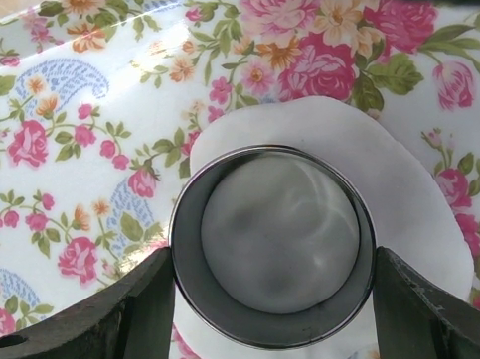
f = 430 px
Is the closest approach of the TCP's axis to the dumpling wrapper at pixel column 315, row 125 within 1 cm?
nope
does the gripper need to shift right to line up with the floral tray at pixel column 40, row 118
nope
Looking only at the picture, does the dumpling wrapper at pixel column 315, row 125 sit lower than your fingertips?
nope
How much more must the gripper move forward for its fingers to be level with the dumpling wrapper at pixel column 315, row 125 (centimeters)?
roughly 5.1 cm
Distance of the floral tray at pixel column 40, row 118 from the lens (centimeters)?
roughly 18.1 cm
